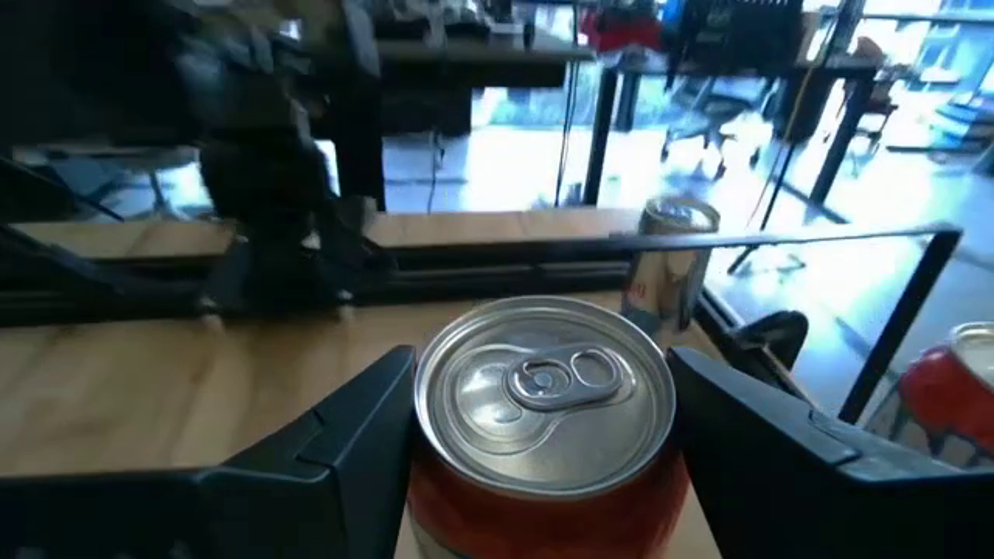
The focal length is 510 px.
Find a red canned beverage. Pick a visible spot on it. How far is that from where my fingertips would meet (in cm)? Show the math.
Where the fingertips would meet: at (554, 367), depth: about 10.9 cm
Red canned beverage: at (550, 474), depth: about 8.7 cm
Ahead = object depth - fingertip depth = 8.7 - 10.9 = -2.2 cm
Right of the fingertips: about -0.3 cm
Down from the fingertips: about 1.5 cm
Total distance = sqrt(ahead^2 + right^2 + down^2) = sqrt((-2.2)^2 + (-0.3)^2 + 1.5^2) = 2.7 cm
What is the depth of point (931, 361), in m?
0.179
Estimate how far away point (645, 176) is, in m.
3.198
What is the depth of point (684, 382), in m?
0.098
